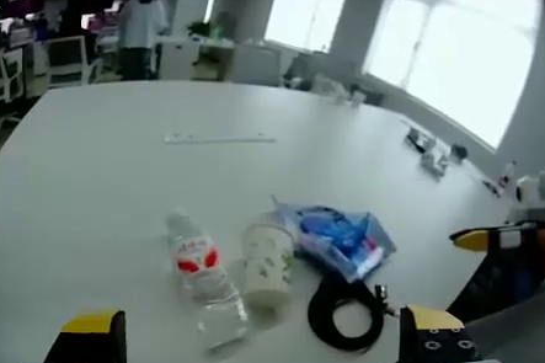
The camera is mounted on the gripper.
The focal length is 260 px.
If I put my fingers on the left side of the blue plastic packet at (350, 243), from the camera's view, are they between the blue plastic packet at (350, 243) and the paper cup?
1. no 2. yes
2
In this frame rotated by 180 degrees, is the blue plastic packet at (350, 243) to the left or right of the paper cup?
1. right 2. left
2
